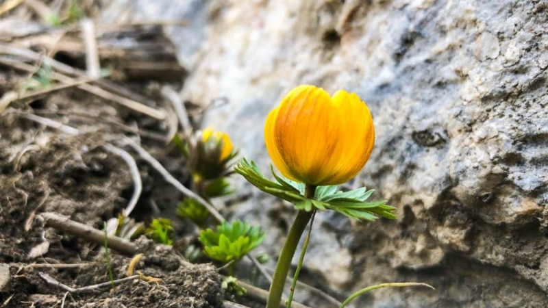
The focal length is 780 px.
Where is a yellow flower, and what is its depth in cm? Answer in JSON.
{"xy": [319, 136], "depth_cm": 18.5}
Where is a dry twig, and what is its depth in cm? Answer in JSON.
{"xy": [83, 288], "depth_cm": 20.8}
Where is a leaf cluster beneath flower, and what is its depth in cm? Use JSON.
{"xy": [320, 196], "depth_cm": 19.5}
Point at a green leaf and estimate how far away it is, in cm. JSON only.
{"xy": [231, 240], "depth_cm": 22.6}
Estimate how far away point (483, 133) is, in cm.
20.8
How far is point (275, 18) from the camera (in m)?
0.325
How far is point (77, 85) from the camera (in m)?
0.322
